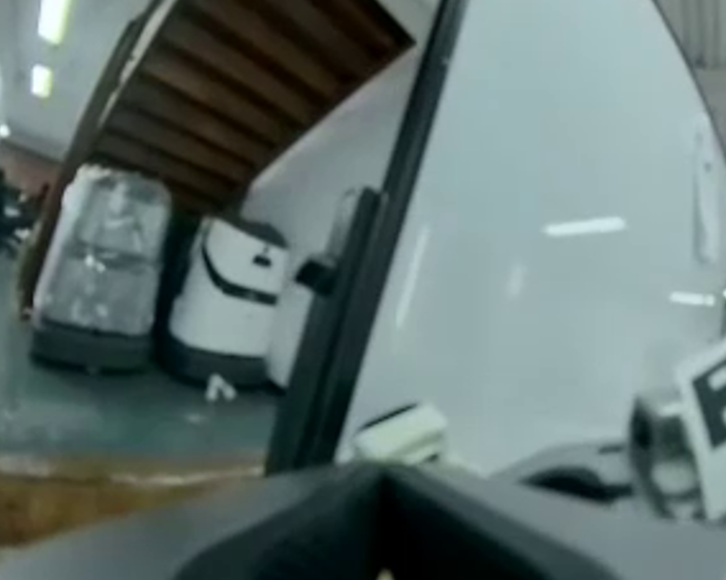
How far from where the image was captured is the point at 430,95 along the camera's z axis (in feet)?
0.822

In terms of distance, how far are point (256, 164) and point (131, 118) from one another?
3.376 feet

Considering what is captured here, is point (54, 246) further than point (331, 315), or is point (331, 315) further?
point (54, 246)

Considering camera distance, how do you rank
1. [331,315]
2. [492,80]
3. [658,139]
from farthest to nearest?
1. [658,139]
2. [492,80]
3. [331,315]

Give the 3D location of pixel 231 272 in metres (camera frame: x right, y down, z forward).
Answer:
(-0.833, -0.110, 2.371)

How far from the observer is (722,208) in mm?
765

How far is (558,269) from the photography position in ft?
1.149

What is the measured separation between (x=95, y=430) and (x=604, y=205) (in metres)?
1.777

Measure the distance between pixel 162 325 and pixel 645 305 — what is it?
2535 millimetres

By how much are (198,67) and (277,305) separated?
1682mm

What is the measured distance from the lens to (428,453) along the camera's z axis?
0.707ft

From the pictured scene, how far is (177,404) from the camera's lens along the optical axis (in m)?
1.903

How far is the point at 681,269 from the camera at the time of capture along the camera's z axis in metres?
0.577

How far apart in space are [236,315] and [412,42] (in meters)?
2.112

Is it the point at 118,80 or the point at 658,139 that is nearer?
the point at 658,139

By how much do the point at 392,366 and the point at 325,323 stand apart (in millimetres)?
63

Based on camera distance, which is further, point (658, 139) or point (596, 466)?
point (658, 139)

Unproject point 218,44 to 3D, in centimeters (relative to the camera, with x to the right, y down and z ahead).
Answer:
(-91.7, -152.8, 207.8)

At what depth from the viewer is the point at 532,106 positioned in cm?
30.9

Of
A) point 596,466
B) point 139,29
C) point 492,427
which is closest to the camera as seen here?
point 596,466

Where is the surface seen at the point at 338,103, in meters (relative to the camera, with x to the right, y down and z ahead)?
(-0.182, -1.342, 2.586)

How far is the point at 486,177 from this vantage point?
0.286 metres

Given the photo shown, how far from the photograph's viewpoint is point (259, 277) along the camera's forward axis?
249.4 centimetres
